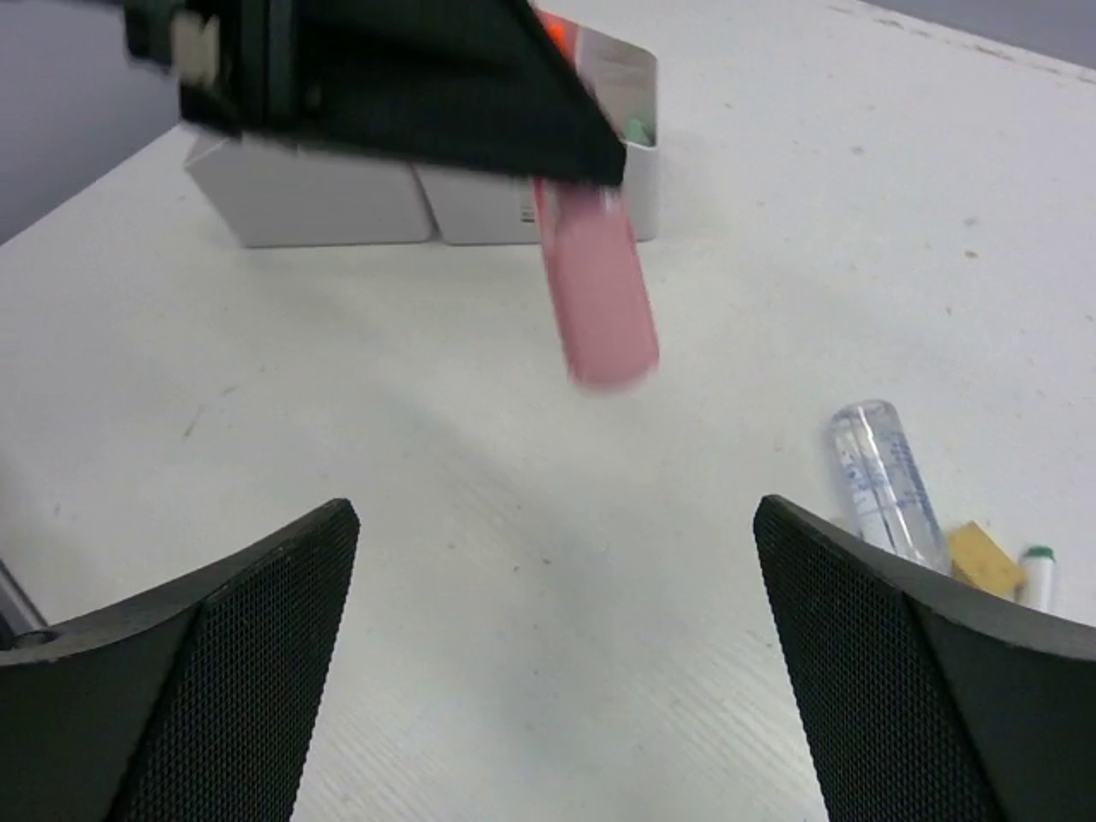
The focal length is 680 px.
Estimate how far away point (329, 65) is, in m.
0.143
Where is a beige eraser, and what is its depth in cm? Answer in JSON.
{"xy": [983, 565], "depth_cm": 30.0}
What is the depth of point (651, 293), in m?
0.412
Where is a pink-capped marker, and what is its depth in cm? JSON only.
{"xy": [588, 238], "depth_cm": 18.0}
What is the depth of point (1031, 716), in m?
0.064
